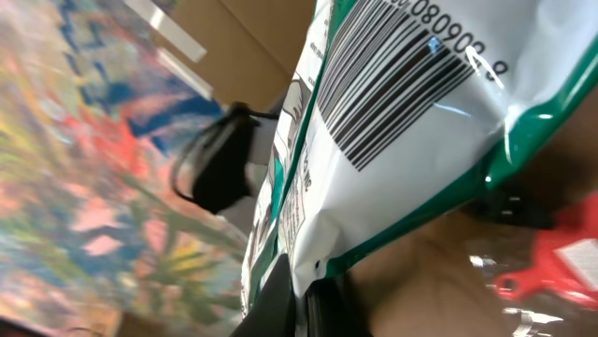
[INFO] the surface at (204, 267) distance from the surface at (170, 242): 7.5 inches
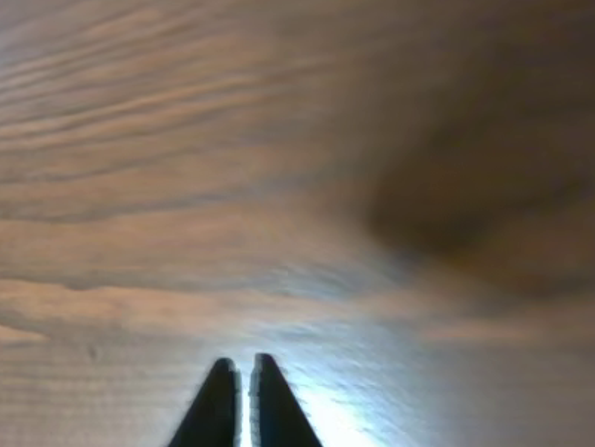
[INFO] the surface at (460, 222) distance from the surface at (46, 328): 6.2 inches
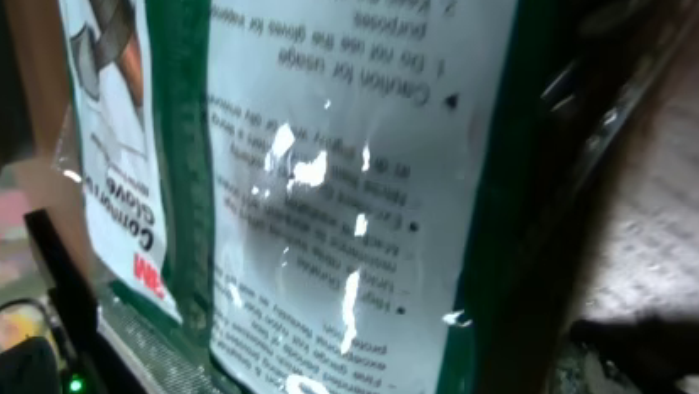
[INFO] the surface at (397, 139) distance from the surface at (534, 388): 2.4 inches
